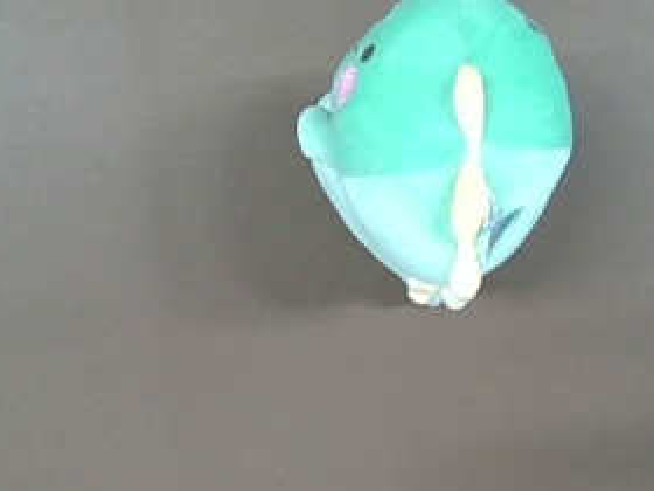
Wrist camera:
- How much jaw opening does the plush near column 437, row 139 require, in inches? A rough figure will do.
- around 4 in
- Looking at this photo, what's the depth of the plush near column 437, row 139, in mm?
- around 355 mm
